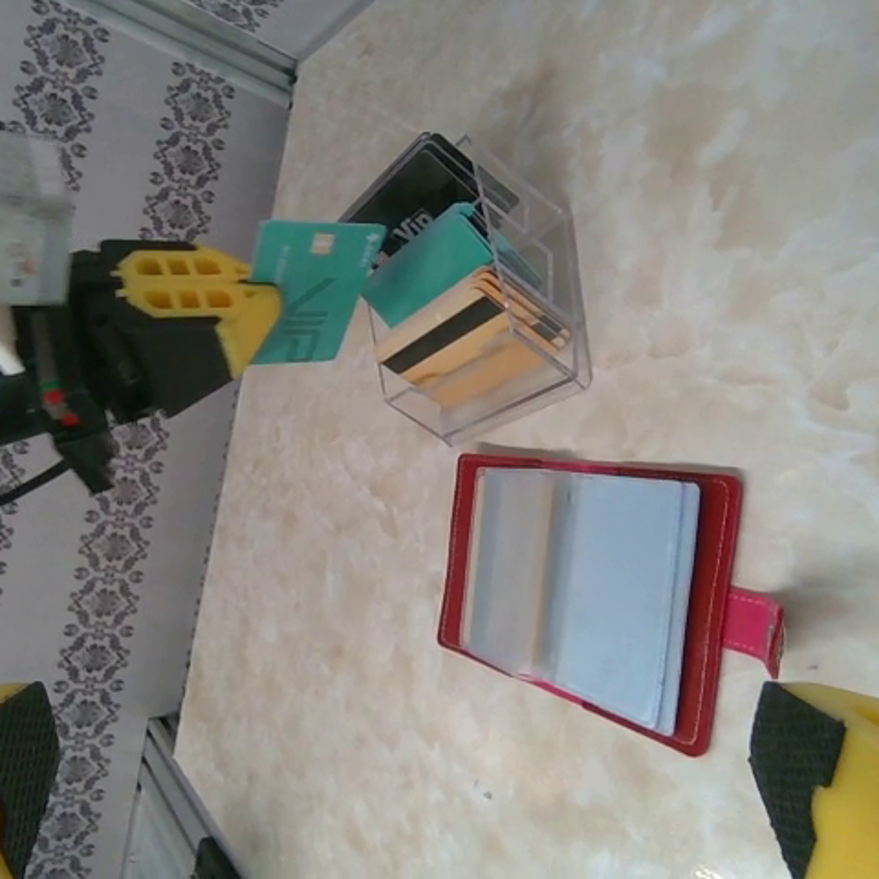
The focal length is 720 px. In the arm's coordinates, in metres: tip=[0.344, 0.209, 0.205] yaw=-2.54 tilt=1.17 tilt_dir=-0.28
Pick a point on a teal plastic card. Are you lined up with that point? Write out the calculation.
Teal plastic card: pixel (314, 290)
Spot straight below the gripper: right of the image
Gap right in the image ≈ -0.168 m
Gap up in the image ≈ 0.172 m
Image right, in the arm's axes = (cos(yaw), sin(yaw)) = (cos(-2.54), sin(-2.54)) = (-0.824, -0.566)
Image up, in the arm's axes = (-sin(yaw), cos(yaw)) = (0.566, -0.824)
Move = gap right × image right + gap up × image up = -0.168 × (-0.824, -0.566) + 0.172 × (0.566, -0.824) = (0.236, -0.047) m
Target = tip + move = (0.344, 0.209) + (0.236, -0.047) = (0.580, 0.162) m
Distance to move = √(0.236² + (-0.047)²) = 0.241 m
Lined up (within 0.02 m)? 0.241 ≥ 0.02, so no
